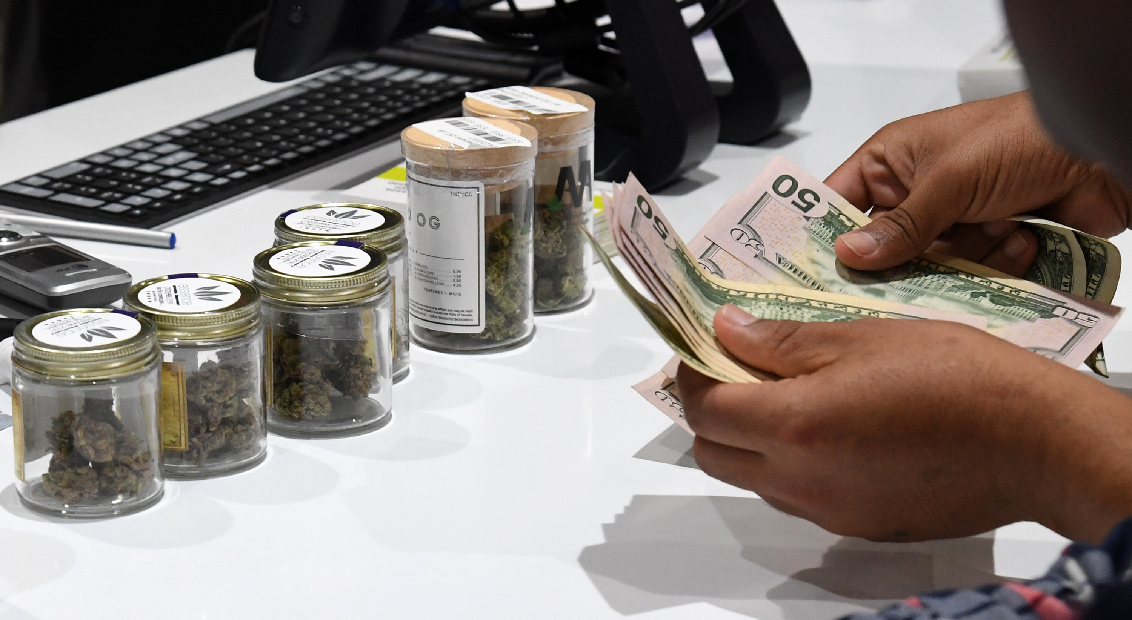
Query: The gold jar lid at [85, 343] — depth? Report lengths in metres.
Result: roughly 0.663 m
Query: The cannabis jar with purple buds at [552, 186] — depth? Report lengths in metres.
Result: roughly 0.846 m
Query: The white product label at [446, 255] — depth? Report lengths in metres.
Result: roughly 0.797 m
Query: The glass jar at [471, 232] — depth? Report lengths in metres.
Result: roughly 0.792 m
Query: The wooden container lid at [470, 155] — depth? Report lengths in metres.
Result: roughly 0.783 m
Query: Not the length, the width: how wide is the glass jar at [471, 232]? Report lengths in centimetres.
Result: roughly 5.3 cm
